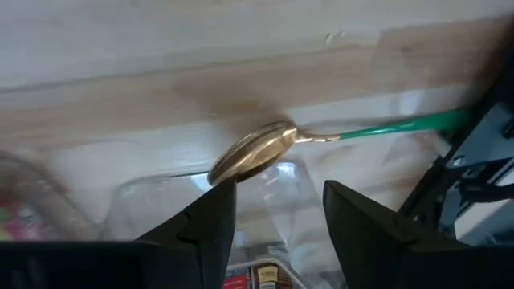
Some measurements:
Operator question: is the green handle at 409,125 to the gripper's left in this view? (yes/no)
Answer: no
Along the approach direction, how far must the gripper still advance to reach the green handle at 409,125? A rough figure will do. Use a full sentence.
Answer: Depth-wise, along the approach, the green handle at 409,125 lies in front of the fingers by 9 cm.
